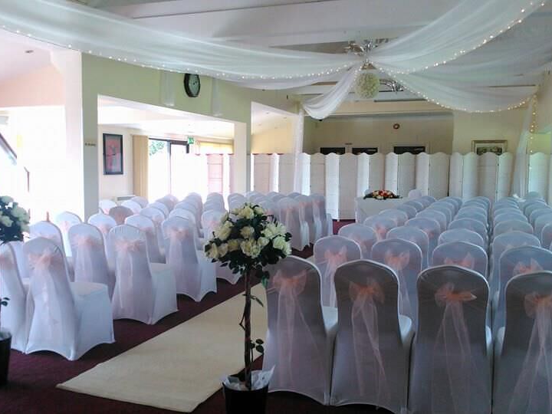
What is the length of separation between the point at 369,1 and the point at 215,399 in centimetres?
529

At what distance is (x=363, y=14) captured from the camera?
23.0 feet

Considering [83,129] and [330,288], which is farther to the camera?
[83,129]

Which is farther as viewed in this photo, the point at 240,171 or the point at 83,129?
the point at 240,171

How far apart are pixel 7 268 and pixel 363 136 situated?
54.3 feet

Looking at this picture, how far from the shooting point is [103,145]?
14745mm

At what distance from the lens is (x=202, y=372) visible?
4245mm

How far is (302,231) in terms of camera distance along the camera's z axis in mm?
10533

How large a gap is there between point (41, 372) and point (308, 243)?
23.5 ft

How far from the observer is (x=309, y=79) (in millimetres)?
9634

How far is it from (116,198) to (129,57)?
10.8 meters

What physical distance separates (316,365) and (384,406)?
0.51 metres

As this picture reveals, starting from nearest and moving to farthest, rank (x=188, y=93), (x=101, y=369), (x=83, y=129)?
1. (x=101, y=369)
2. (x=83, y=129)
3. (x=188, y=93)

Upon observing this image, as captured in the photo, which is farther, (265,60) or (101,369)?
(265,60)

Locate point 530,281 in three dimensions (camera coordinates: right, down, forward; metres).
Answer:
(1.44, 0.42, 3.13)

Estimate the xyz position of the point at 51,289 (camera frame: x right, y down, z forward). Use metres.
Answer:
(-1.83, 0.67, 4.49)

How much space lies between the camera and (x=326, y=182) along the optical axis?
15.9 metres

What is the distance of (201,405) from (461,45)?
3.69 m

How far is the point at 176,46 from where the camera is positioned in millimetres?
5130

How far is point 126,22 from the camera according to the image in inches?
181

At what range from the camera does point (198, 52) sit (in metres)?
5.34

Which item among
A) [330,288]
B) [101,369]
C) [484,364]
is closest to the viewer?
[484,364]

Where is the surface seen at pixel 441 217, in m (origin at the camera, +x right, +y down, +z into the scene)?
(2.13, 0.13, 7.09)
